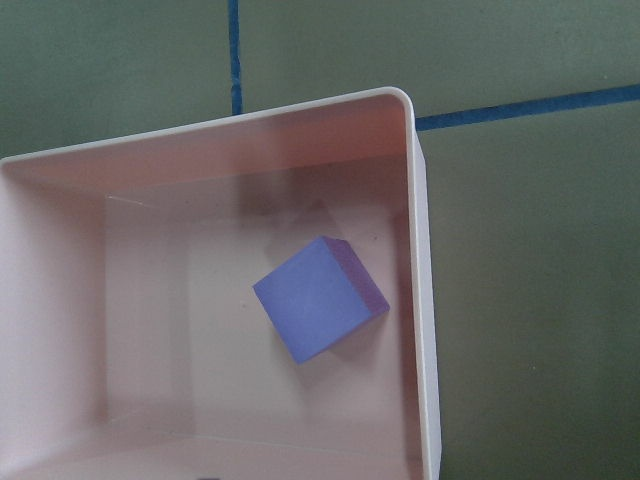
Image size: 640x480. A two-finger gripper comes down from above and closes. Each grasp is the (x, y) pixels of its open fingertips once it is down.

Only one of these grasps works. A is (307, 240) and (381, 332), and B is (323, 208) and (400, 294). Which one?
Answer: A

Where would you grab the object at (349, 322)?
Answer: [[299, 248], [367, 341]]

